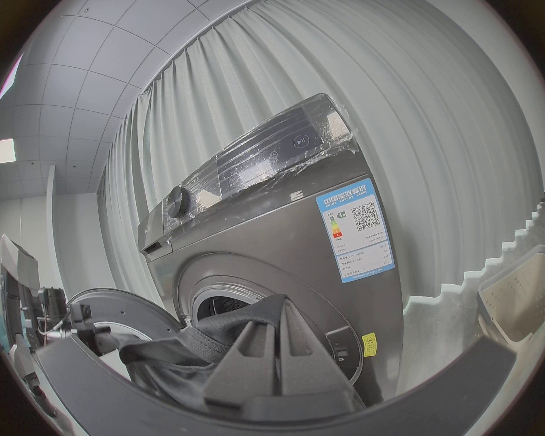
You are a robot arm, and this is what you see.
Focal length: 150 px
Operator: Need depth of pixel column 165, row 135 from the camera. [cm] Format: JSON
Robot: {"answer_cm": 106.4}
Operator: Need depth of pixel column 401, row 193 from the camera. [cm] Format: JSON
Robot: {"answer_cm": 60.0}
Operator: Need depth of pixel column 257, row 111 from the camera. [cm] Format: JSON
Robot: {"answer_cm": 75.7}
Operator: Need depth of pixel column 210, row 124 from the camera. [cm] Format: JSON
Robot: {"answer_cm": 92.4}
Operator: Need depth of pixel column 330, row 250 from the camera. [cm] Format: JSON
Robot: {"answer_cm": 17.1}
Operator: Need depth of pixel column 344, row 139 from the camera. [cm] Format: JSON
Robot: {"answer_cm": 14.2}
